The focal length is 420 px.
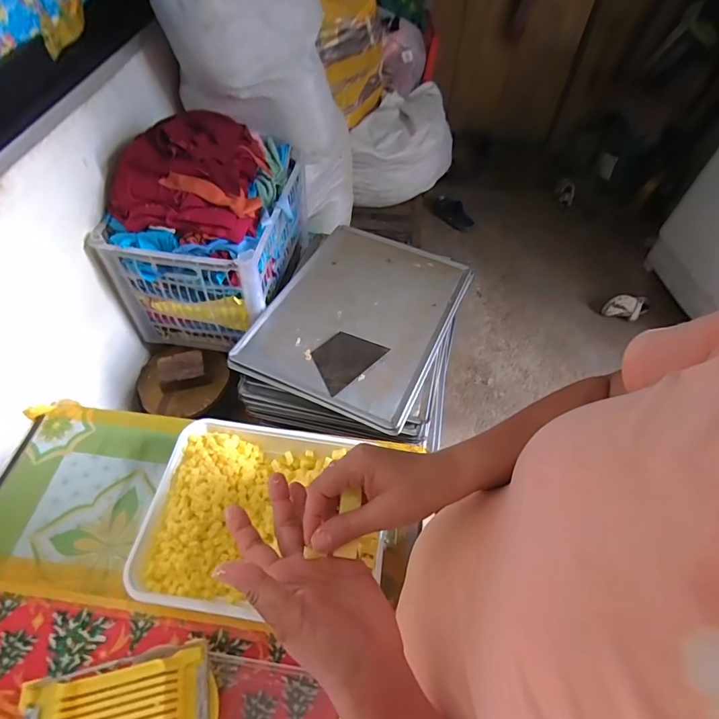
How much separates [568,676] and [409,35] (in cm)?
162.3

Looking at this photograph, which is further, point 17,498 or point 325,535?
point 17,498

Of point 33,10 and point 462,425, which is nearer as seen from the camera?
point 33,10

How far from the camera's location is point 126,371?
0.884m

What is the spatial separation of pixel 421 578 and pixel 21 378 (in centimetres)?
66.1

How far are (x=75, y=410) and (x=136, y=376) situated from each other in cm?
26.7

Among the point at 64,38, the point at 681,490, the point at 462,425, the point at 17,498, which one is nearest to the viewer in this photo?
the point at 681,490

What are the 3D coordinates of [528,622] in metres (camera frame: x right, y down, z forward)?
(0.086, 0.133, 0.213)

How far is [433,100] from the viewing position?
1.451 m

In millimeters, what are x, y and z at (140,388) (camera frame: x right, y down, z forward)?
(-482, 63, 924)

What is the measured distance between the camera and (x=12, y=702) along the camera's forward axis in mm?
462

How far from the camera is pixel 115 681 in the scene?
1.464ft

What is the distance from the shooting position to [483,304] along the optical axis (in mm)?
1873

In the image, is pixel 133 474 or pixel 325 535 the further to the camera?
pixel 133 474

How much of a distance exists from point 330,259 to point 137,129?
0.435 m

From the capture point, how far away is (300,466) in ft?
1.992

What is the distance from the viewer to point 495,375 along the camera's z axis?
1.652 m

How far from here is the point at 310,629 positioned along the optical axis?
0.834 ft

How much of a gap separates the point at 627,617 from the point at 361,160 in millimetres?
1312

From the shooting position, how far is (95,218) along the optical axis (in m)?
0.734

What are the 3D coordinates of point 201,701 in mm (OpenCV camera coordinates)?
(-167, 362, 447)

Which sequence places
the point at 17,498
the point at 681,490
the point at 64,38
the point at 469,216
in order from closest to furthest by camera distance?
the point at 681,490
the point at 17,498
the point at 64,38
the point at 469,216

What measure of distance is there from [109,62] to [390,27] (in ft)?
2.981
